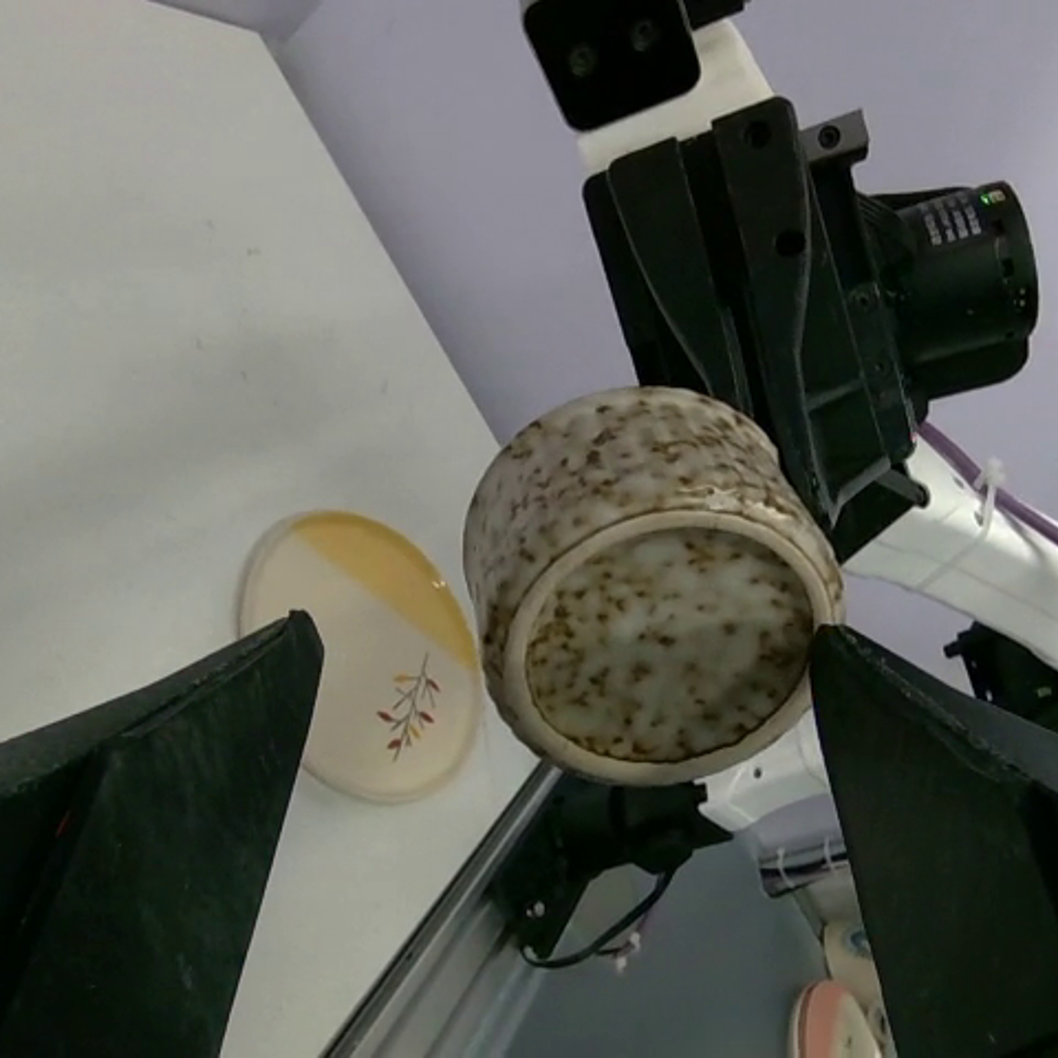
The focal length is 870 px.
object width the small speckled grey-tan cup ... 2.4 inches
